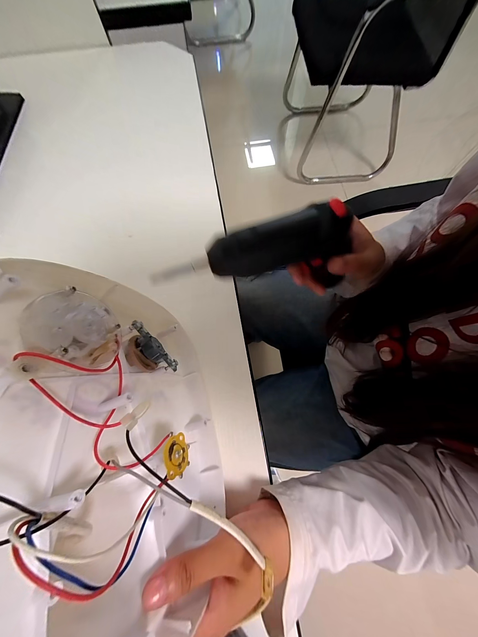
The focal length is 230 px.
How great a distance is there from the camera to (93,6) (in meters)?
0.358

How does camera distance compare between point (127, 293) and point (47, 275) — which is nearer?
point (47, 275)

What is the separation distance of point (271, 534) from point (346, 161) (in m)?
1.820

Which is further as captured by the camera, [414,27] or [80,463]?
[414,27]

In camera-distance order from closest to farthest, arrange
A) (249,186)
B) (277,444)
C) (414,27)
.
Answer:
1. (277,444)
2. (414,27)
3. (249,186)

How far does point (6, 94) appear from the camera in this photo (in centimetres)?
35.5

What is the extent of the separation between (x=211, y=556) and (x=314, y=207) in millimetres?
261

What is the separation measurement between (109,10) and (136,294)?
2.098 feet

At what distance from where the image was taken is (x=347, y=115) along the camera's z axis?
1.307 m

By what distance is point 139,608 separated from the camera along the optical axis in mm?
134

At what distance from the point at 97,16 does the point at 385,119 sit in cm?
162.9

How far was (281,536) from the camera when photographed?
16.6 centimetres

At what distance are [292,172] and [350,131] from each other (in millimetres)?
388

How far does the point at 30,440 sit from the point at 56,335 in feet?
0.192

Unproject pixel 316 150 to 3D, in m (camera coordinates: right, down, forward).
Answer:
(0.455, -0.990, 1.339)

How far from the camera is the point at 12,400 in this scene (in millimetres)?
123

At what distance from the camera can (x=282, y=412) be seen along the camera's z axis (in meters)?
0.434

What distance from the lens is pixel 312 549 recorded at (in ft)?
0.556

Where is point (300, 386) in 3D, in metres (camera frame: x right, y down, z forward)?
(0.123, 0.136, 0.452)

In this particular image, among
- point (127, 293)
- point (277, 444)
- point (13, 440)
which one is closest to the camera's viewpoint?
point (13, 440)

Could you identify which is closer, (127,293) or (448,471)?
(127,293)

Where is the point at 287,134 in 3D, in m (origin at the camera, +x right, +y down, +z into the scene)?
(0.293, -1.119, 1.380)

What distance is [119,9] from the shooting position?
0.438 metres
